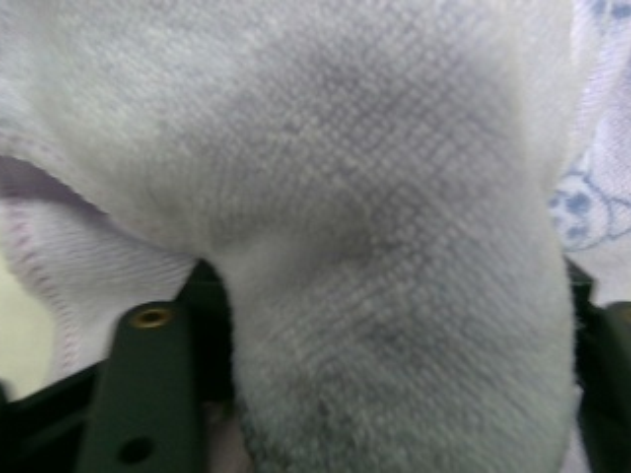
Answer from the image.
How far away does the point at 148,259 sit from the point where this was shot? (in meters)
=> 0.093 m.
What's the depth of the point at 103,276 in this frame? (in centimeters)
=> I'd estimate 9.2 cm.
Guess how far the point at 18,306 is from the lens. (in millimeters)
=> Roughly 109 mm from the viewpoint.
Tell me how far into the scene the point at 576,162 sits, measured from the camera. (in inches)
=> It's 4.0 in away.
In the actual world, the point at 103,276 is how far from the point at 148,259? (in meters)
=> Around 0.010 m.
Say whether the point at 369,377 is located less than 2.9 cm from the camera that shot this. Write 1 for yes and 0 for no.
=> 0
